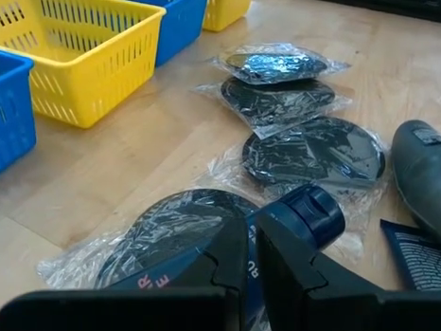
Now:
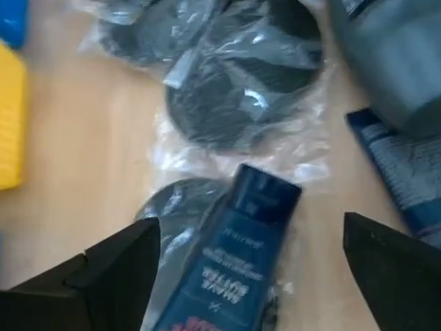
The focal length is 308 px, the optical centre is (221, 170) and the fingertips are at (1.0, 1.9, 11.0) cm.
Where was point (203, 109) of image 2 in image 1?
[271, 159]
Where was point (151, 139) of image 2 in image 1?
[216, 159]
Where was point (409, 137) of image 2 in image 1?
[437, 249]
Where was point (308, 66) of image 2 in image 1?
[368, 176]
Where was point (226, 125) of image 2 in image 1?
[285, 175]
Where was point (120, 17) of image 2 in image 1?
[248, 79]
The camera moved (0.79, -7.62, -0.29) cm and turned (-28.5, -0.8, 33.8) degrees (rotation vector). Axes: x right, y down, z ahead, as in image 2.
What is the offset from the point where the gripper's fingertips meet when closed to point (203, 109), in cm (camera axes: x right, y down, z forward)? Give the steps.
Same point in image 1: (271, 159)
Lens distortion: small
Without the rotation = (271, 159) rotated by (28.5, 0.8, -33.8) degrees = (217, -37)
Shift in y = -37 - 109 = -146 px
Pixels from centre = -37 - 170 = -207 px
Depth = (focal length * move down - pixels from centre * move ahead) / shift = (308 * (-7.62) - (-207) * (-0.29)) / (-146) = (-2346.96 - 60.03) / (-146) = -2406.99 / (-146) = 16.5 cm
Right of the camera = (x - centre x) * depth / focal length = (203 - 221) * 16.5 / 308 = -1.0 cm
Down from the camera = (y - centre y) * depth / focal length = (109 - 170) * 16.5 / 308 = -3.3 cm
Offset = (right, down, depth) - fingertips = (-1.0, -3.3, 16.5) - (1.0, 1.9, 11.0) = (-2.0, -5.2, 5.5) cm
Between the fingers? no
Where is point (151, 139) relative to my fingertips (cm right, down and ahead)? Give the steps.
Same point in image 1: (216, 159)
Lens distortion: small
Without the rotation = (216, 159) rotated by (28.5, 0.8, -33.8) degrees = (164, 3)
Shift in y = 3 - 139 = -136 px
Pixels from centre = 3 - 170 = -167 px
Depth = (focal length * move down - pixels from centre * move ahead) / shift = (308 * (-7.62) - (-167) * (-0.29)) / (-136) = (-2346.96 - 48.43) / (-136) = -2395.39 / (-136) = 17.6 cm
Right of the camera = (x - centre x) * depth / focal length = (151 - 221) * 17.6 / 308 = -4.0 cm
Down from the camera = (y - centre y) * depth / focal length = (139 - 170) * 17.6 / 308 = -1.8 cm
Offset = (right, down, depth) - fingertips = (-4.0, -1.8, 17.6) - (1.0, 1.9, 11.0) = (-5.0, -3.7, 6.6) cm
Between the fingers? no
